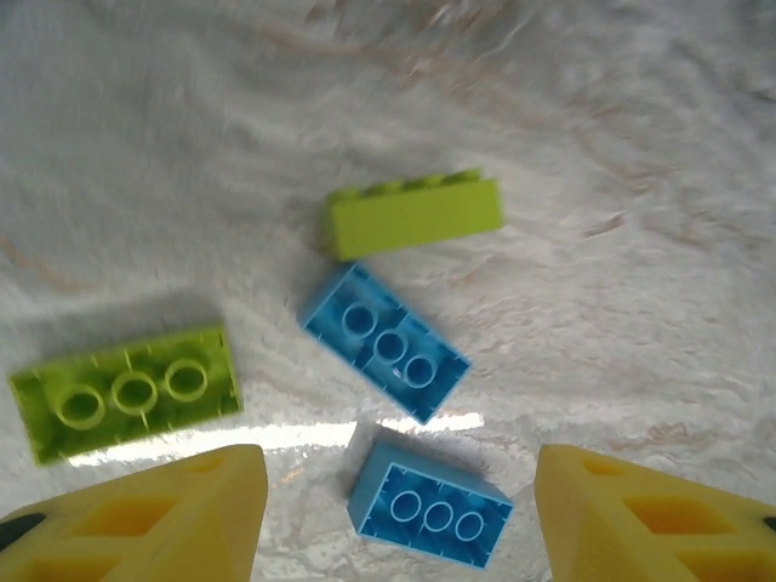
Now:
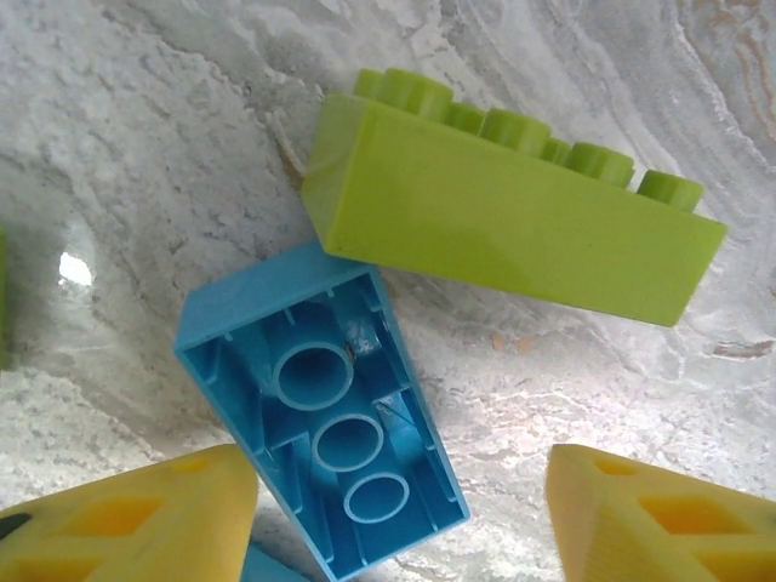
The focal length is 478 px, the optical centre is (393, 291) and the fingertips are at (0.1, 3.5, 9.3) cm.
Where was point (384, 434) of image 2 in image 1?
[408, 340]
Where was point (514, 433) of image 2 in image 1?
[495, 330]
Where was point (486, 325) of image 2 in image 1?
[442, 277]
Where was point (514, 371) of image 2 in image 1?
[473, 295]
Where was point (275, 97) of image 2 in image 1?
[297, 221]
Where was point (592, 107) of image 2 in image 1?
[432, 156]
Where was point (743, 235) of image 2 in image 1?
[554, 170]
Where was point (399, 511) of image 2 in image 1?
[434, 377]
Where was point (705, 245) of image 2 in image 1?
[491, 190]
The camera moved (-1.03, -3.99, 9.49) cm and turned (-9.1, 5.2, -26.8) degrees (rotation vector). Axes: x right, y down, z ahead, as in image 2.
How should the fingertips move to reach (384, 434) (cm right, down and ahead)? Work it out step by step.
Same point in image 1: (408, 340)
Lens distortion: small
Corrected for the turn = (408, 340) rotated by (9.1, -5.2, 26.8) degrees = (360, 258)
Parallax in y = 258 - 434 = -176 px
Pixels from centre = 258 - 291 = -33 px
Depth = (focal length * move down - pixels from centre * move ahead) / parallax = (478 * (-3.99) - (-33) * 9.49) / (-176) = (-1907.22 - (-313.17)) / (-176) = -1594.05 / (-176) = 9.1 cm
Right of the camera = (x - centre x) * depth / focal length = (384 - 393) * 9.1 / 478 = -0.2 cm
Down from the camera = (y - centre y) * depth / focal length = (434 - 291) * 9.1 / 478 = 2.7 cm
Offset = (right, down, depth) - fingertips = (-0.2, 2.7, 9.1) - (0.1, 3.5, 9.3) = (-0.3, -0.8, -0.2) cm
Between the fingers? yes
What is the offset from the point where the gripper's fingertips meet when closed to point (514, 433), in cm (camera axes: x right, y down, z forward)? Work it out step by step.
Same point in image 1: (495, 330)
Lens distortion: small
Corrected for the turn = (495, 330) rotated by (9.1, -5.2, 26.8) degrees = (441, 288)
Parallax in y = 288 - 433 = -145 px
Pixels from centre = 288 - 291 = -3 px
Depth = (focal length * move down - pixels from centre * move ahead) / parallax = (478 * (-3.99) - (-3) * 9.49) / (-145) = (-1907.22 - (-28.47)) / (-145) = -1878.75 / (-145) = 13.0 cm
Right of the camera = (x - centre x) * depth / focal length = (514 - 393) * 13.0 / 478 = 3.3 cm
Down from the camera = (y - centre y) * depth / focal length = (433 - 291) * 13.0 / 478 = 3.9 cm
Offset = (right, down, depth) - fingertips = (3.3, 3.9, 13.0) - (0.1, 3.5, 9.3) = (3.2, 0.4, 3.7) cm
Between the fingers? no
